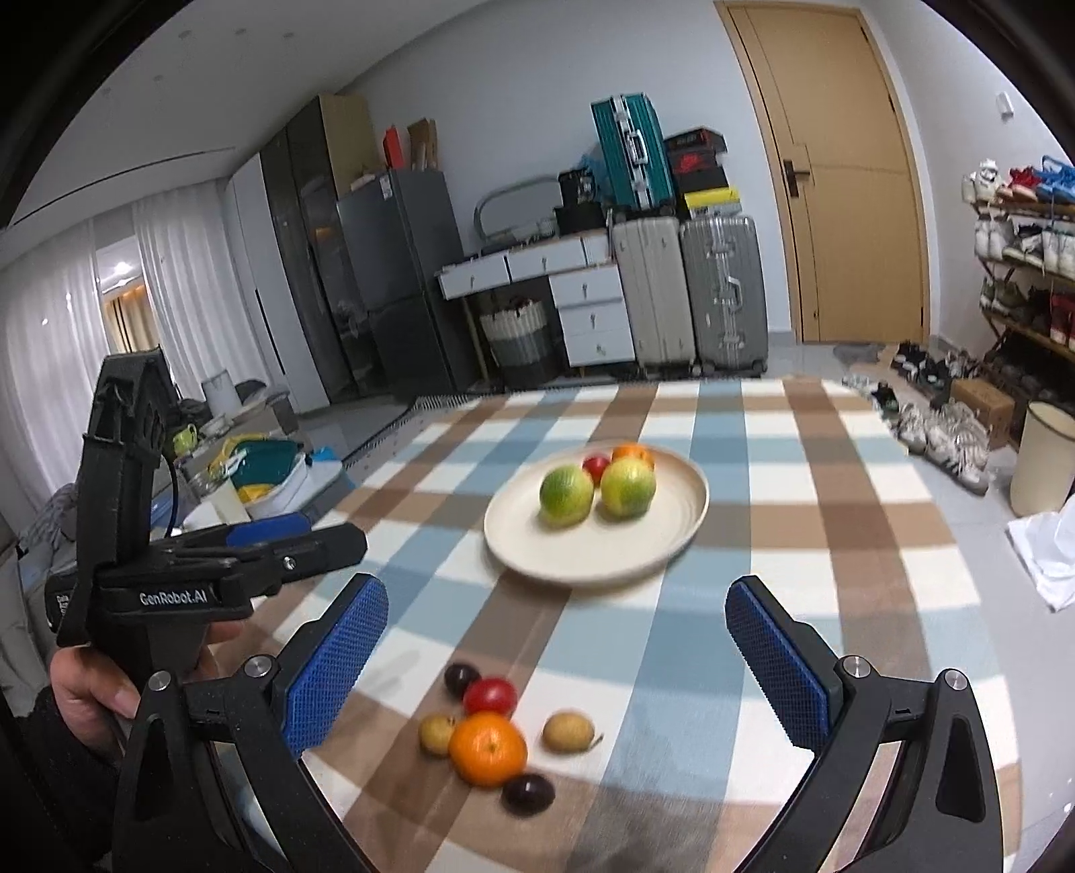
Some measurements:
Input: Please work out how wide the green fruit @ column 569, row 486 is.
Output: 1.8 inches
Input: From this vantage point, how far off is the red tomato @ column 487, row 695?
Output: 8.1 inches
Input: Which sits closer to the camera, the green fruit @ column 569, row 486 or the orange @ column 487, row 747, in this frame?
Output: the orange
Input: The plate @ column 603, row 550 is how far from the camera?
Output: 13.0 inches
